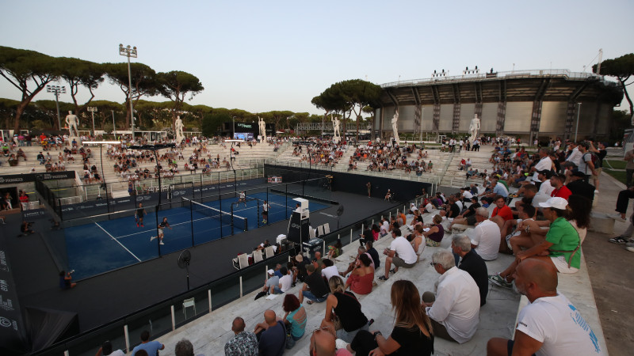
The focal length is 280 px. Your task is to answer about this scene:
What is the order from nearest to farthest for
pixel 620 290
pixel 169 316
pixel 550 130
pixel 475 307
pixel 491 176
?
pixel 475 307 → pixel 620 290 → pixel 169 316 → pixel 491 176 → pixel 550 130

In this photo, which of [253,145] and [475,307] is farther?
[253,145]

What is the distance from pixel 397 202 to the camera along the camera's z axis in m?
24.0

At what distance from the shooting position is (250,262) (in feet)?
37.4

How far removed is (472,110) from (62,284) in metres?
64.4

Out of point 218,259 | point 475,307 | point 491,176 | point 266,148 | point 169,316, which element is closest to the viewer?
point 475,307

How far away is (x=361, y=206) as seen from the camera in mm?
22672

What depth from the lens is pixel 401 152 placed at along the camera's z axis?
101 ft

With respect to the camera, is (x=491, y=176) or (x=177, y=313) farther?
(x=491, y=176)

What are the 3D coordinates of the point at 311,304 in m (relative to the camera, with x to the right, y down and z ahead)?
(-0.14, 2.99, 6.71)

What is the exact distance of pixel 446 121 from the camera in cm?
6012

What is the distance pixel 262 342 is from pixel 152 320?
4.78 metres

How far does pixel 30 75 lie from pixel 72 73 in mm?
4496

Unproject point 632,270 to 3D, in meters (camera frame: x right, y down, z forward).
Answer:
(5.70, 1.69, 5.14)

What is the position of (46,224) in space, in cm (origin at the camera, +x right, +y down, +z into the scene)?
(-1501, 257, 1574)

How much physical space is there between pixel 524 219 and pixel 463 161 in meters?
22.0

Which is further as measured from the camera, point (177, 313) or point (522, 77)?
point (522, 77)

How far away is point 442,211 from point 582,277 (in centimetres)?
864

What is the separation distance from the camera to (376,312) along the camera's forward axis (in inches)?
197

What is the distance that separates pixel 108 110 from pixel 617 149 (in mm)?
96573

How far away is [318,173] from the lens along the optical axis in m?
29.8

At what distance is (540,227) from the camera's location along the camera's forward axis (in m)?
4.89

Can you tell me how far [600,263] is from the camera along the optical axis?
17.8 feet
